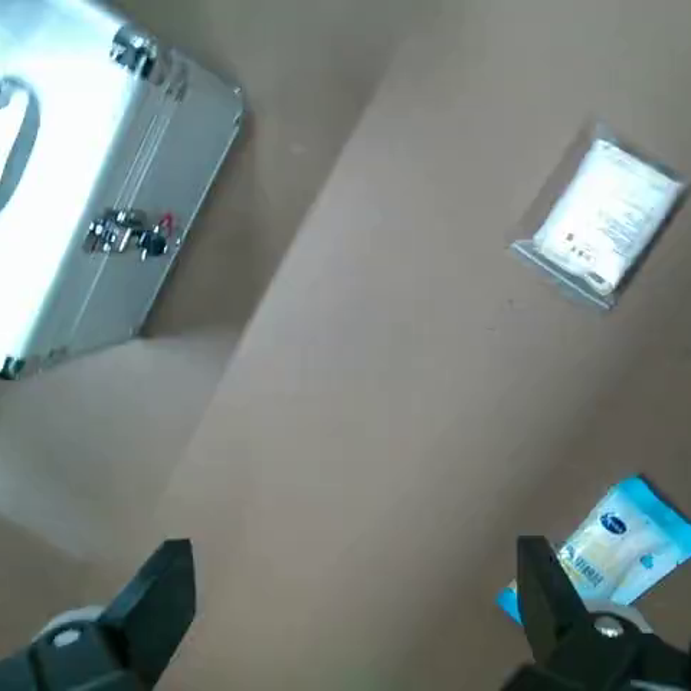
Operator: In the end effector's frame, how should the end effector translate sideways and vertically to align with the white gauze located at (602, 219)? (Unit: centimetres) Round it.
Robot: The sideways and vertical offset from the gripper's axis to the white gauze located at (602, 219) is 17 centimetres to the right and 12 centimetres up.
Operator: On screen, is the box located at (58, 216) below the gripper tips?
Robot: No.
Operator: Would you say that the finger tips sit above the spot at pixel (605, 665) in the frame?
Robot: Yes.
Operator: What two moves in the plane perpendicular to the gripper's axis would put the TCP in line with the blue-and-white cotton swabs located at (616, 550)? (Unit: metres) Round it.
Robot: Aligning the claw with the blue-and-white cotton swabs located at (616, 550) in the tool frame takes 0.21 metres to the right and 0.16 metres down.
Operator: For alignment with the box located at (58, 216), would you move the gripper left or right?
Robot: Looks like left.
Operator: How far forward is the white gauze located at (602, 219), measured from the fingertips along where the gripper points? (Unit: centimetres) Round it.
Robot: The white gauze located at (602, 219) is 29 centimetres ahead.
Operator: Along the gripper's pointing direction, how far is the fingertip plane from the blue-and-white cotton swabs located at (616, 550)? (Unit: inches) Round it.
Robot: Something like 13 inches.
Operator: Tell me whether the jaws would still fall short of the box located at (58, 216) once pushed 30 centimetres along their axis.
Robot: no
